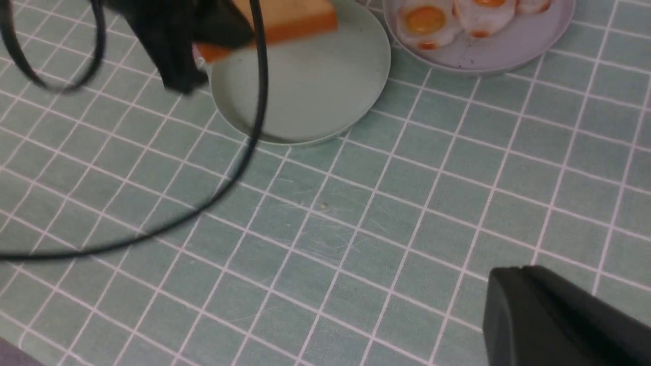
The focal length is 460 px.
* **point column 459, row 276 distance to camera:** 38.2 centimeters
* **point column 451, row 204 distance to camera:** 40.7 centimeters
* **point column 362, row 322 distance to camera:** 38.2 centimeters
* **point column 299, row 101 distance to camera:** 47.5 centimeters
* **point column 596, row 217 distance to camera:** 38.1 centimeters
